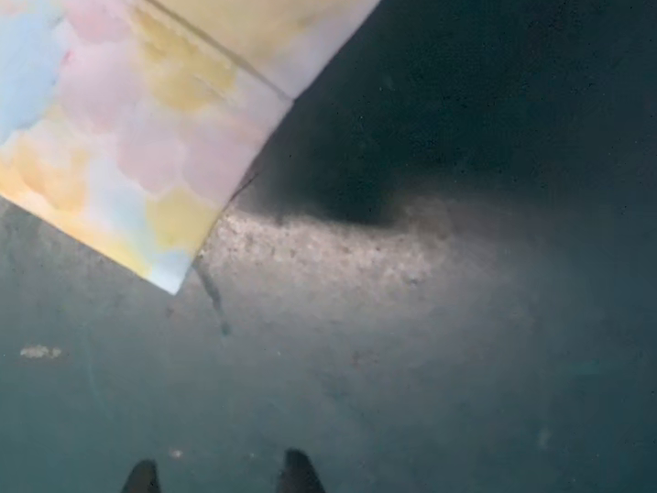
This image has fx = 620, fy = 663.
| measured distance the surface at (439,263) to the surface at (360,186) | 2 centimeters |
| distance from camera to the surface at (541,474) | 16 centimeters |
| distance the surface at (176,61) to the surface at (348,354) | 7 centimeters |
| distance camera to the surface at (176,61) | 11 centimeters |
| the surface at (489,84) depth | 12 centimeters |
